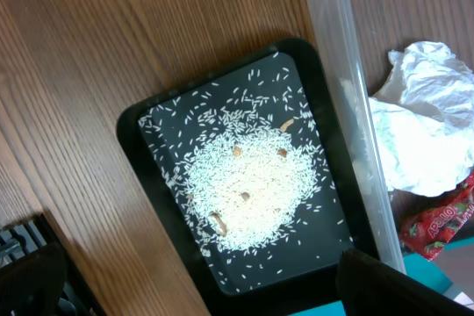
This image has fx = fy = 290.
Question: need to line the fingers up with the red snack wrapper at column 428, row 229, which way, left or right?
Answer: right

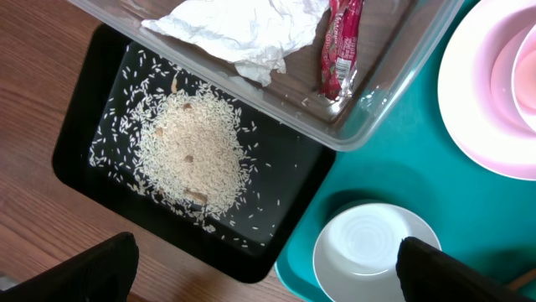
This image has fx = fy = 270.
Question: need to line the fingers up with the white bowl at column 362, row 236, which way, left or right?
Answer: right

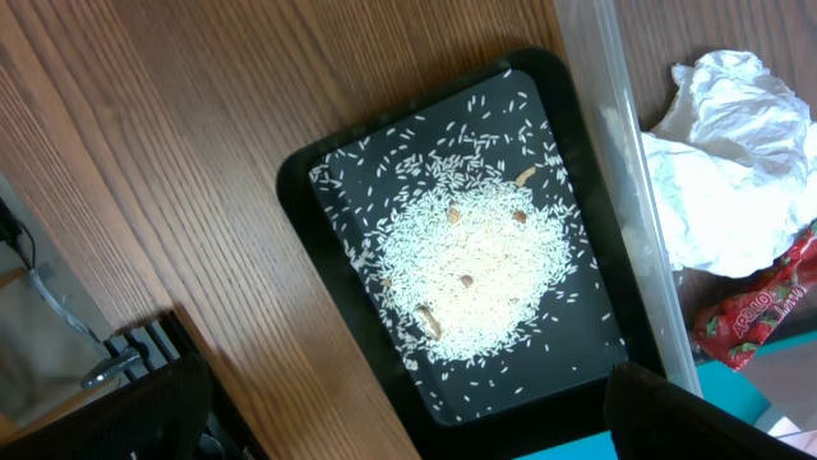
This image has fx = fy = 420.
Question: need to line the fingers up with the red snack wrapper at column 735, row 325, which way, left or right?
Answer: right

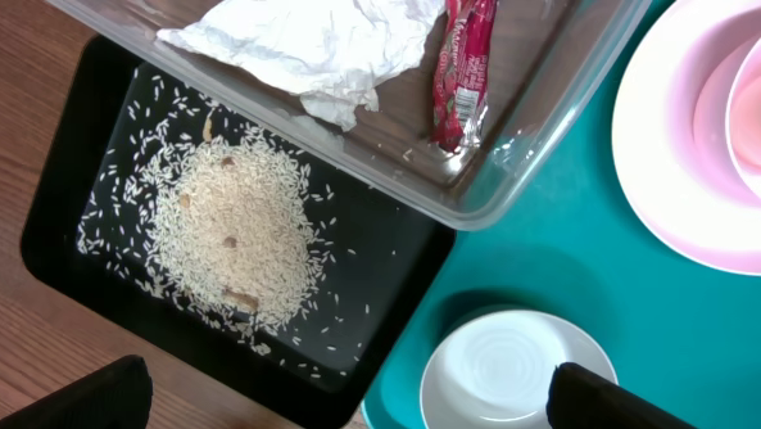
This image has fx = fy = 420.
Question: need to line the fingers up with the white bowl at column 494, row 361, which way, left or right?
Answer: right

